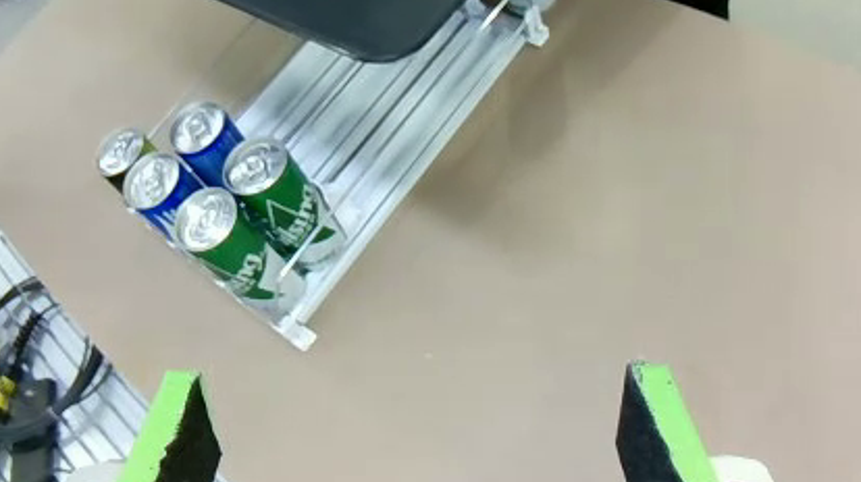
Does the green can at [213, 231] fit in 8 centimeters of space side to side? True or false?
true
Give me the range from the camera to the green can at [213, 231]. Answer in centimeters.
52.1 centimeters
